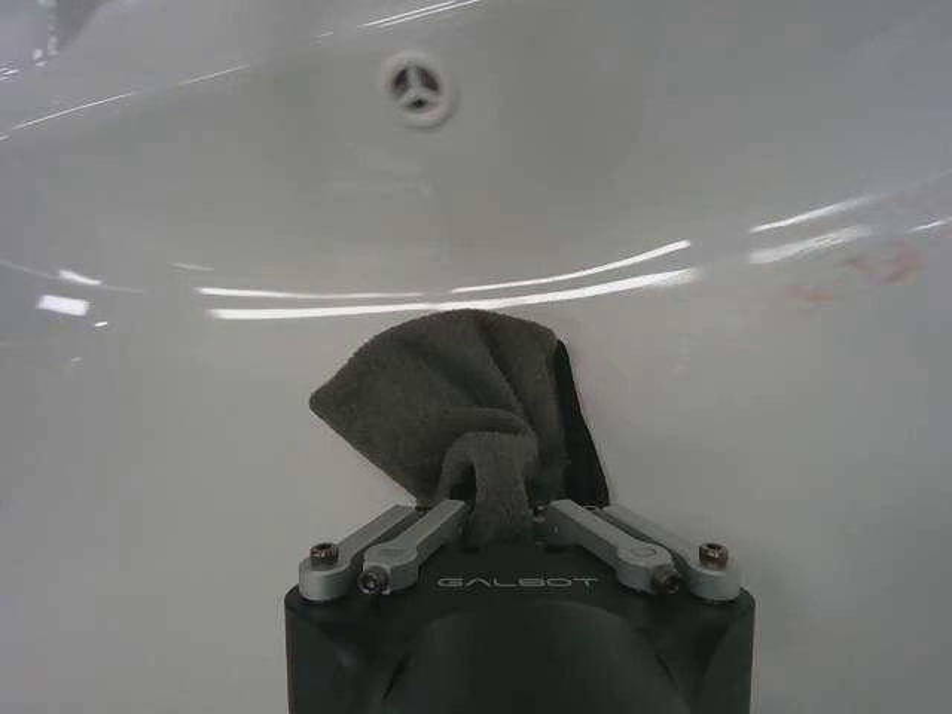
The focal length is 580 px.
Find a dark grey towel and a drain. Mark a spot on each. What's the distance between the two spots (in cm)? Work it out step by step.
Dark grey towel: at (457, 400), depth: about 19.6 cm
Drain: at (414, 82), depth: about 21.0 cm
Difference across the image: about 11.6 cm
Depth difference = 21.0 - 19.6 = 1.4 cm
Straight-line distance = sqrt(difference across the image^2 + depth difference^2) = sqrt(11.6^2 + 1.4^2) = 11.7 cm
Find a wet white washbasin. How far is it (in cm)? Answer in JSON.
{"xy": [702, 186], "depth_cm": 21.3}
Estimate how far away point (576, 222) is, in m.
0.229
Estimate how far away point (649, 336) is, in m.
0.226
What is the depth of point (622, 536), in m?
0.136
